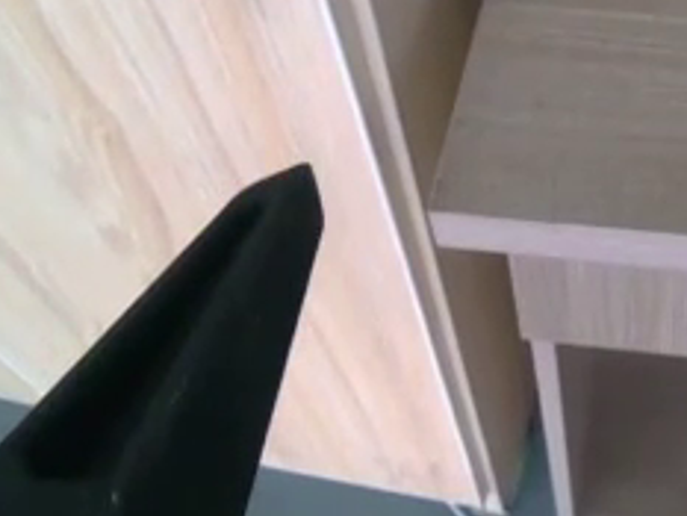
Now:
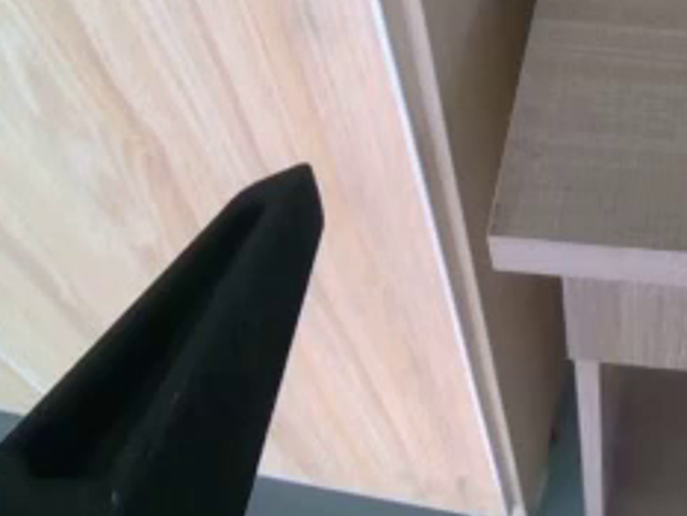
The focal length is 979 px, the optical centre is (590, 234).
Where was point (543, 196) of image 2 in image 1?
[487, 172]
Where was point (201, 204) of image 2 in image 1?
[163, 185]
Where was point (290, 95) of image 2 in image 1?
[240, 73]
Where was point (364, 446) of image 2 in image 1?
[336, 431]
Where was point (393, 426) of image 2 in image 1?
[364, 410]
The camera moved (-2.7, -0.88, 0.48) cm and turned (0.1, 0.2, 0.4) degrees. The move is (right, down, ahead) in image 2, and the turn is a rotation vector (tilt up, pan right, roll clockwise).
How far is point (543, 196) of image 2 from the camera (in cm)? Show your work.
In image 1: (487, 172)
Lens distortion: small
Without the rotation = (487, 172) rotated by (-0.1, -0.2, -0.4) degrees = (483, 174)
Shift in x = 483 - 543 = -60 px
Pixels from centre = 483 - 590 = -107 px
Depth = (focal length * move right - pixels from centre * move ahead) / shift = (979 * (-2.7) - (-107) * 0.48) / (-60) = (-2643.3 - (-51.36)) / (-60) = -2591.94 / (-60) = 43.2 cm
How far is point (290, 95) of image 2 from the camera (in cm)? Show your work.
In image 1: (240, 73)
Lens distortion: small
Without the rotation = (240, 73) rotated by (-0.1, -0.2, -0.4) degrees = (235, 77)
Shift in x = 235 - 290 = -55 px
Pixels from centre = 235 - 590 = -355 px
Depth = (focal length * move right - pixels from centre * move ahead) / shift = (979 * (-2.7) - (-355) * 0.48) / (-55) = (-2643.3 - (-170.4)) / (-55) = -2472.9 / (-55) = 45.0 cm
